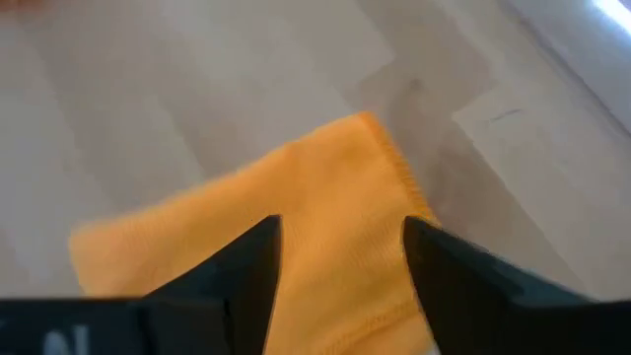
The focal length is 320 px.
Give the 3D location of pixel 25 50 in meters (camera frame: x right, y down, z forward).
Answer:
(-0.173, -0.075, 0.189)

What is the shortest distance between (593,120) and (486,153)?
80 mm

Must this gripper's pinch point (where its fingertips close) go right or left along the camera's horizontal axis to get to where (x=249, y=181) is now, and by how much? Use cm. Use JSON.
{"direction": "left", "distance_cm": 4.5}

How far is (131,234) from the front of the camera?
0.154 meters

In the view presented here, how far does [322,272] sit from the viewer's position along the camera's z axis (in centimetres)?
15.5

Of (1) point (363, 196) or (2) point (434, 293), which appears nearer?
(2) point (434, 293)

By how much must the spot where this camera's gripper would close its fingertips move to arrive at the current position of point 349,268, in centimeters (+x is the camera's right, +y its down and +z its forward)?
(0.6, 2.6, 4.8)

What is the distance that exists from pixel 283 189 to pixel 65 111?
134 mm

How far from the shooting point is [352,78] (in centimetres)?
20.1

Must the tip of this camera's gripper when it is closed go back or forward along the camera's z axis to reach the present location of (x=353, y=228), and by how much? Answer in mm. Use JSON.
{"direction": "forward", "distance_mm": 51}

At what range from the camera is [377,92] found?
0.199 m

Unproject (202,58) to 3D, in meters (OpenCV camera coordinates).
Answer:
(-0.070, -0.073, 0.196)

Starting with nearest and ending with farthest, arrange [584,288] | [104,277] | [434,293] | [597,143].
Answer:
1. [434,293]
2. [104,277]
3. [584,288]
4. [597,143]

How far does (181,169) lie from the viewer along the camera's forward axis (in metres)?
0.177

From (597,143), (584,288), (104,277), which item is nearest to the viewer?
(104,277)

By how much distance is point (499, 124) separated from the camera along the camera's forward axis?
200 millimetres

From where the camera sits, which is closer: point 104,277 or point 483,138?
point 104,277

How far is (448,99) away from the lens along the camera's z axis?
0.202 metres

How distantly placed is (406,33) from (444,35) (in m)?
0.026

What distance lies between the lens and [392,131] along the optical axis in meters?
0.193

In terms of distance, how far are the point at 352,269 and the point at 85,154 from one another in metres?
0.157

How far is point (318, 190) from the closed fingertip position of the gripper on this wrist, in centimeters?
5.8

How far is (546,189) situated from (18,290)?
0.948 ft

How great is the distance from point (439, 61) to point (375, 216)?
118mm

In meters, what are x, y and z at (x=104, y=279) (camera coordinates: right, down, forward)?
(-0.099, 0.048, 0.148)

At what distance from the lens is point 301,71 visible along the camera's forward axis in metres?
0.199

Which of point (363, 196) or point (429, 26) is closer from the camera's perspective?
point (363, 196)
